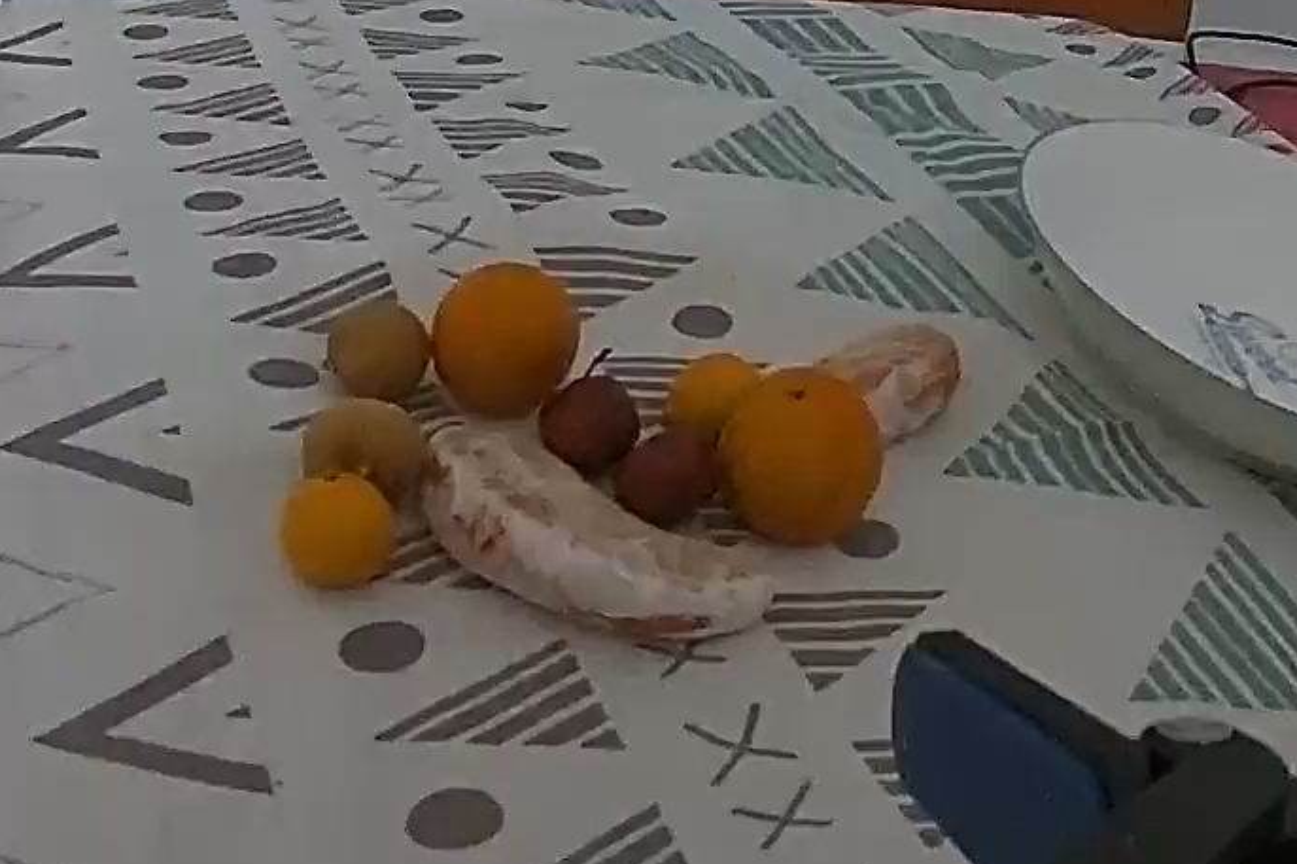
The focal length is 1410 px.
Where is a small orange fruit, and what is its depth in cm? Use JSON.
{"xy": [802, 443], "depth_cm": 32.0}
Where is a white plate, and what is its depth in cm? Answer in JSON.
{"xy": [1275, 305], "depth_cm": 44.5}
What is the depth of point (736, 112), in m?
0.531
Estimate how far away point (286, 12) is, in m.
0.581
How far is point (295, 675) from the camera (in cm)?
28.3
